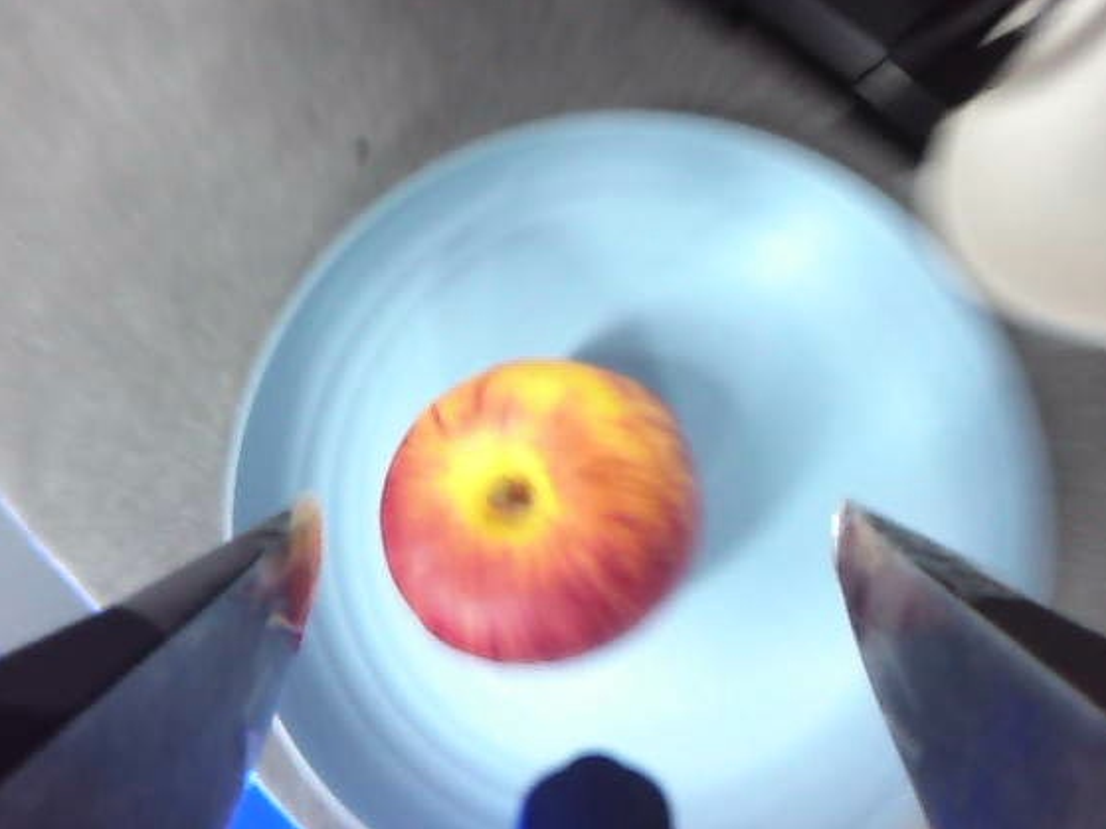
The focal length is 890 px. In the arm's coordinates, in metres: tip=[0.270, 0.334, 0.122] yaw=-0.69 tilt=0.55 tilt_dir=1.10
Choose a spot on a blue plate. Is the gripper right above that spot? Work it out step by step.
Blue plate: at (824, 337)
Where the gripper would land: (608, 520)
Offset right in the image: about 0.051 m
Offset up in the image: about 0.047 m
Image right, in the arm's axes = (cos(yaw), sin(yaw)) = (cos(-0.69), sin(-0.69)) = (0.771, -0.637)
Image up, in the arm's axes = (-sin(yaw), cos(yaw)) = (0.637, 0.771)
Move = offset right * image right + offset up * image up = 0.051 * (0.771, -0.637) + 0.047 * (0.637, 0.771) = (0.069, 0.004) m
New position = tip + move = (0.270, 0.334) + (0.069, 0.004) = (0.339, 0.338) m
Length of the move = sqrt(0.069^2 + 0.004^2) = 0.069 m
Lined up (within 0.02 m)? 0.069 >= 0.02, so no
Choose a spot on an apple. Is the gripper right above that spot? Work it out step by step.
Apple: at (537, 505)
Where the gripper would land: (608, 520)
Offset right in the image: about -0.015 m
Offset up in the image: about 0.003 m
Image right, in the arm's axes = (cos(yaw), sin(yaw)) = (cos(-0.69), sin(-0.69)) = (0.771, -0.637)
Image up, in the arm's axes = (-sin(yaw), cos(yaw)) = (0.637, 0.771)
Move = offset right * image right + offset up * image up = -0.015 * (0.771, -0.637) + 0.003 * (0.637, 0.771) = (-0.010, 0.012) m
New position = tip + move = (0.270, 0.334) + (-0.010, 0.012) = (0.260, 0.346) m
Length of the move = sqrt((-0.010)^2 + 0.012^2) = 0.016 m
Lined up (within 0.02 m)? 0.016 < 0.02, so yes
